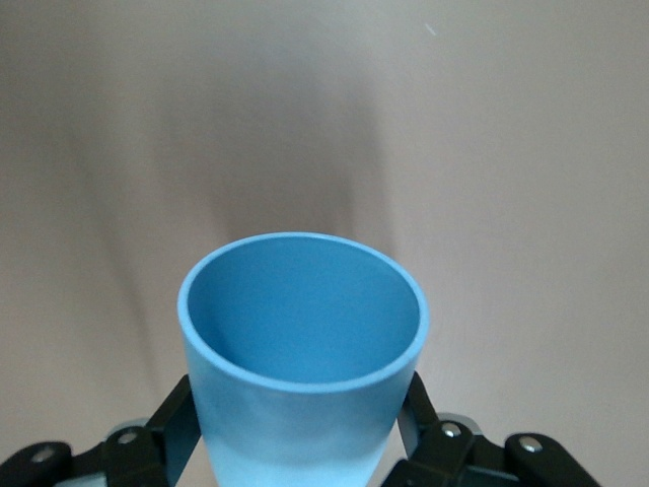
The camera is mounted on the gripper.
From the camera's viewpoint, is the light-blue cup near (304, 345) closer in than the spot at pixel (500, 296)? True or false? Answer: true
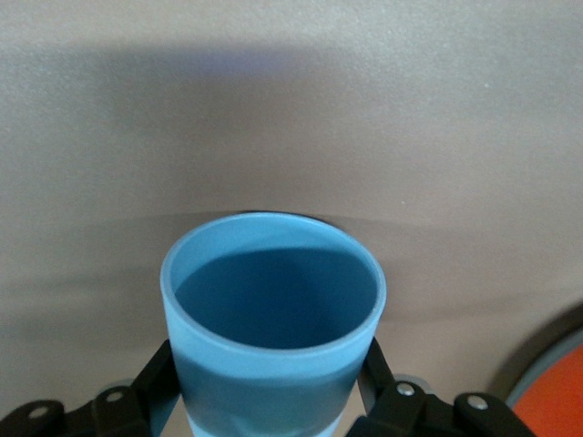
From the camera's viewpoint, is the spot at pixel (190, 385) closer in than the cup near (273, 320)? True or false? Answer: true
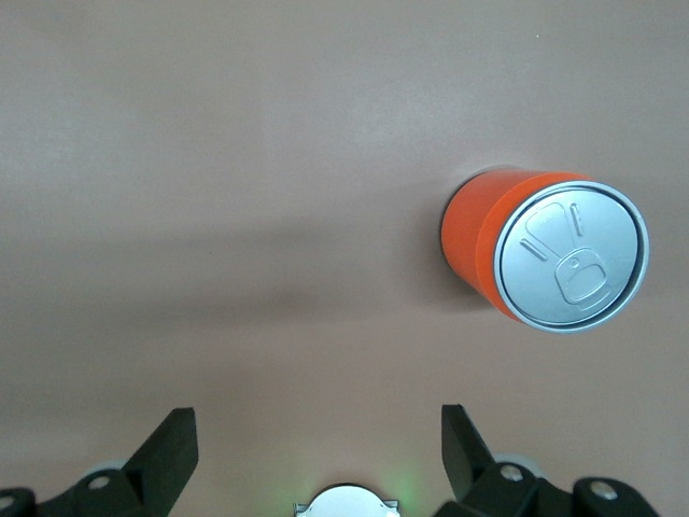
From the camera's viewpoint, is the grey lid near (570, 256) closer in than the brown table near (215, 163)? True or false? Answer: true
